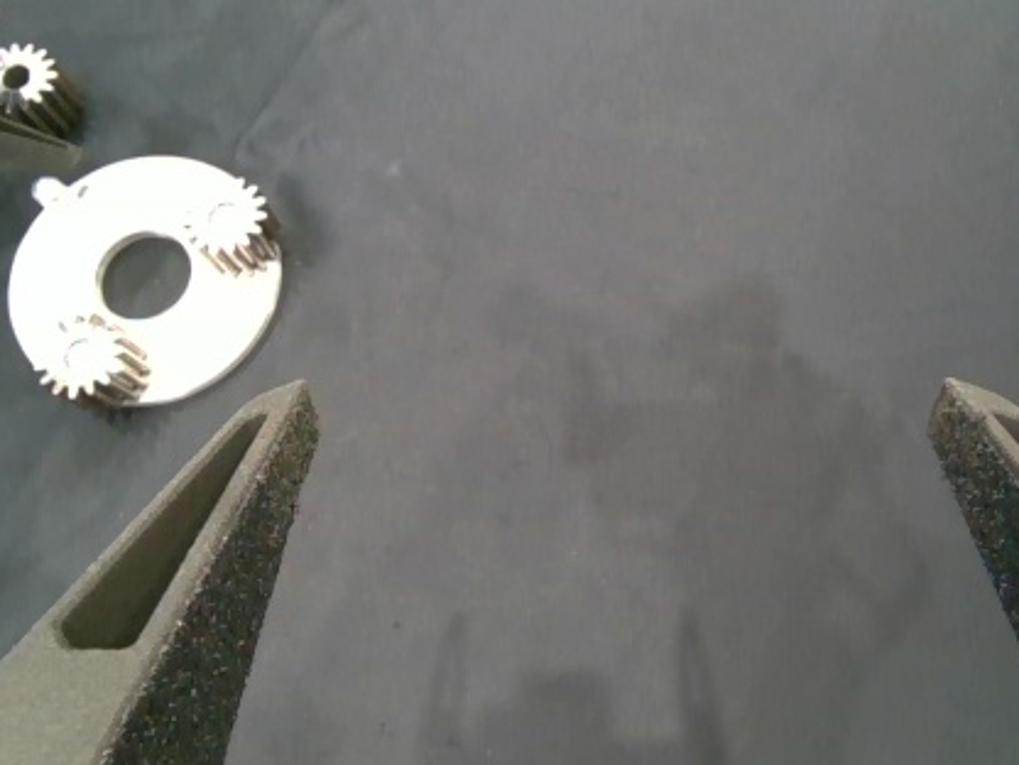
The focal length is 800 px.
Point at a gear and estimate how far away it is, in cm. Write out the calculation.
Pixel: (30, 94)
Opposite edges: (19, 122), (46, 54)
Size in pixels = sqrt((46 - 19)^2 + (122 - 54)^2) = 73 px
True size: about 4.0 cm
Distance = focal length * true size / size in pixels = 800 * 4.0 / 73 = 43.8 cm
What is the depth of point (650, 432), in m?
0.393
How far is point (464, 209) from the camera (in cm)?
42.7
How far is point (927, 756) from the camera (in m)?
0.353
